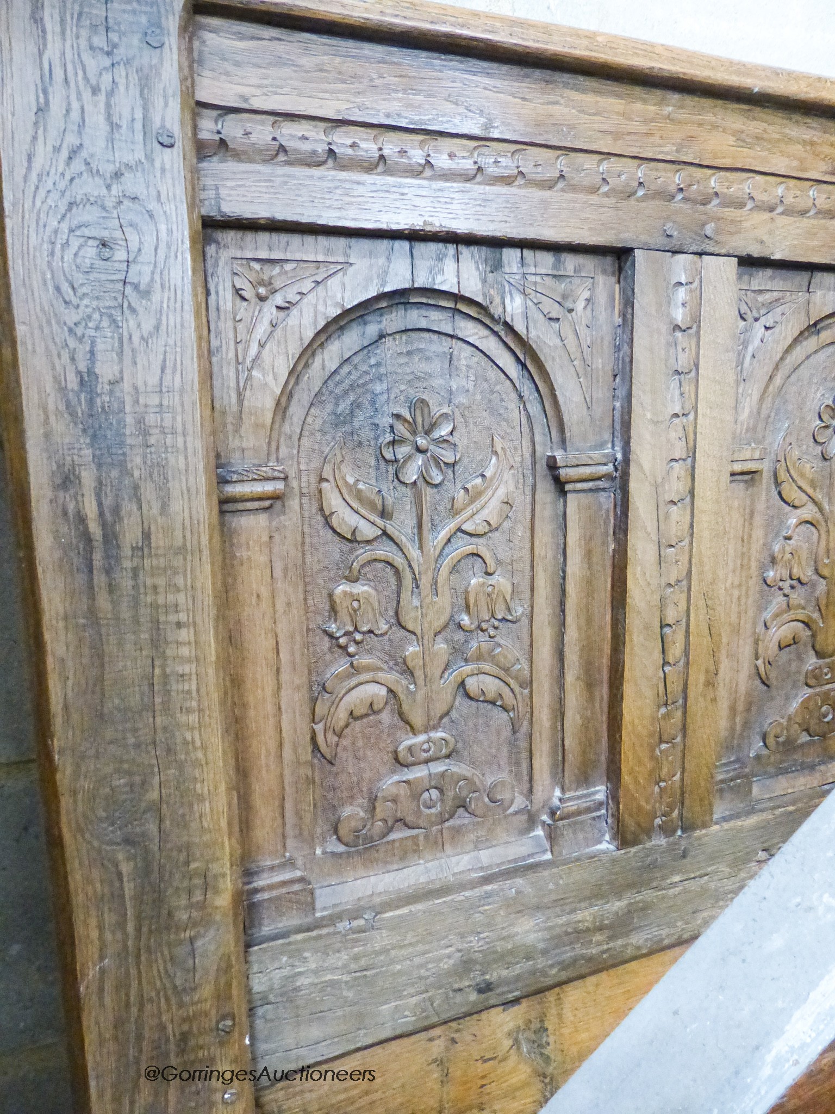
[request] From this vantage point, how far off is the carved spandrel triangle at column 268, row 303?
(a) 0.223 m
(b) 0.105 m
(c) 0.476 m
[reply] c
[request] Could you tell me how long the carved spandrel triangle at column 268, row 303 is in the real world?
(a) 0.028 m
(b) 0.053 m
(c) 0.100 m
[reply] c
